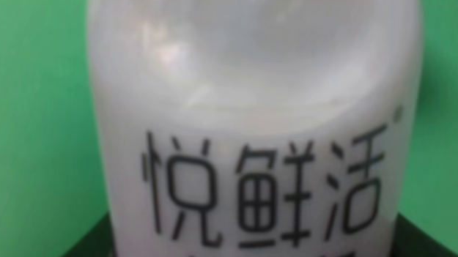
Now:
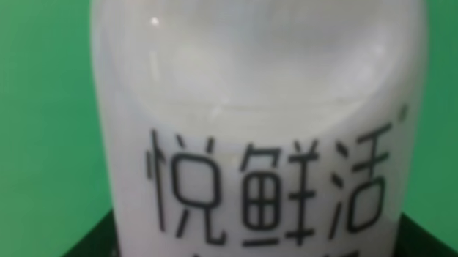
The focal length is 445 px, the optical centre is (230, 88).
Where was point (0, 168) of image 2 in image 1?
[27, 139]
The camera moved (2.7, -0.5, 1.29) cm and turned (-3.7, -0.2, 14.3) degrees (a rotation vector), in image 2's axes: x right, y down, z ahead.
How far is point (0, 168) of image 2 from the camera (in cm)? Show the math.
Match in image 1: (27, 139)
Lens distortion: small
Without the rotation = (27, 139) rotated by (3.7, 0.2, -14.3) degrees = (46, 158)
Parallax in x = 46 - 0 = 46 px
Pixels from centre = 46 - 230 = -184 px
Depth = (focal length * move right - pixels from centre * move ahead) / parallax = (445 * 2.7 - (-184) * 1.29) / 46 = (1201.5 - (-237.36)) / 46 = 1438.86 / 46 = 31.3 cm
